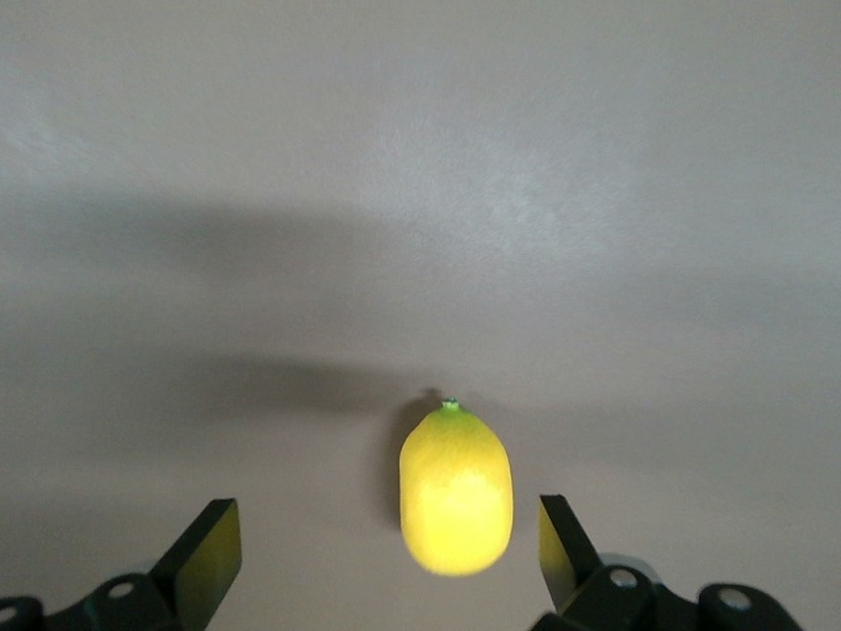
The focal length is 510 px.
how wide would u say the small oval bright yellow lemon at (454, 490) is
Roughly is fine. The small oval bright yellow lemon at (454, 490): about 55 mm.
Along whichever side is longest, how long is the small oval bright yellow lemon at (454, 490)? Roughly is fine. I'd put the small oval bright yellow lemon at (454, 490) at 83 mm.
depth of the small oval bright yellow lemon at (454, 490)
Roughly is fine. Somewhere near 235 mm.
